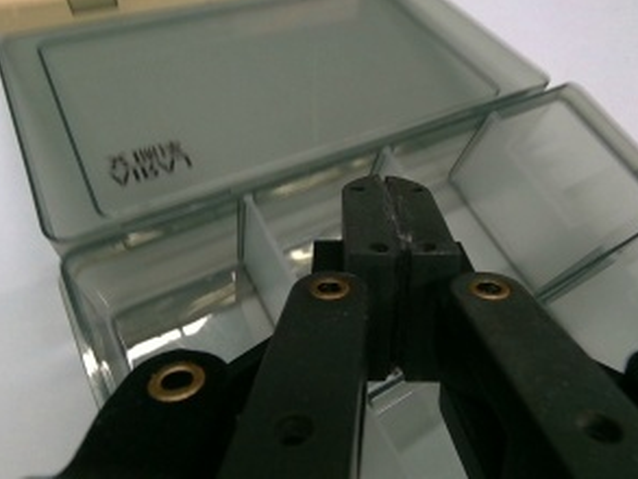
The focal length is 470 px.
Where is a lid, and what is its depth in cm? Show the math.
Pixel: (190, 88)
Edges: (18, 131), (455, 13)
Apparent size = √((455 - 18)² + (131 - 13)²) = 453 px
Real size ≈ 20.2 cm
Distance = focal length · real size / apparent size = 470 · 20.2 / 453 = 21.0 cm
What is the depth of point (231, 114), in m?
0.192
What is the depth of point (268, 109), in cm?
19.8
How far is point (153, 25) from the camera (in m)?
0.211
